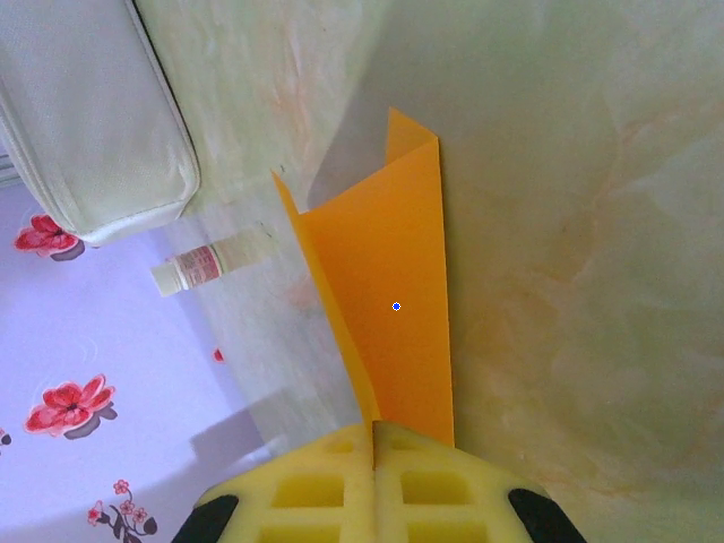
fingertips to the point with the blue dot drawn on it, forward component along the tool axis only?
About 0.033 m along the axis.
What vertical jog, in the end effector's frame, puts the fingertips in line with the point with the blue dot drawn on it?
Around 0.015 m up, I think.
